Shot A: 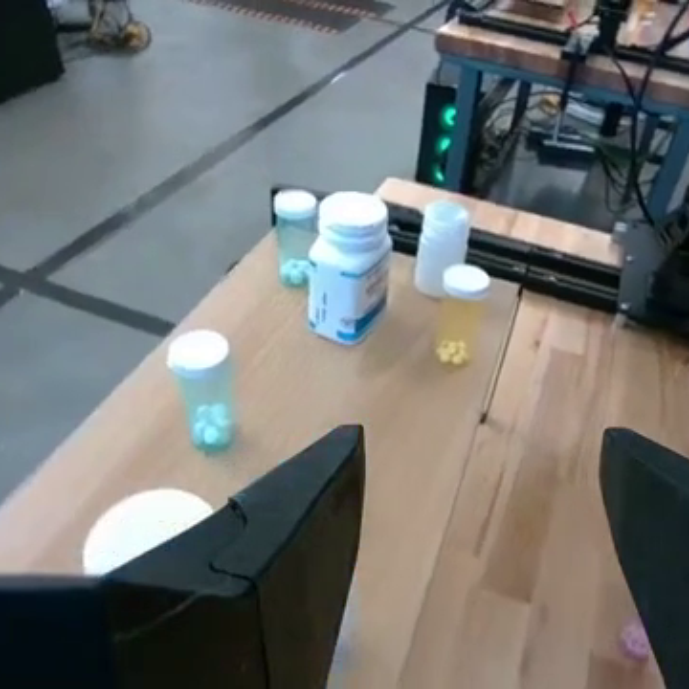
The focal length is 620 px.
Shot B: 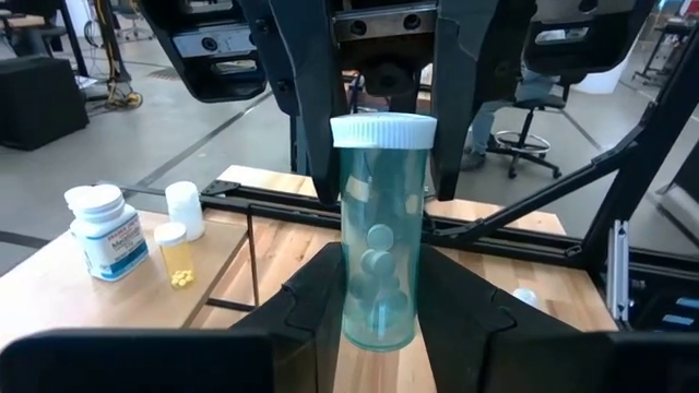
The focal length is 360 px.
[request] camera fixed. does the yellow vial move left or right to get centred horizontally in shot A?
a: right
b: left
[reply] b
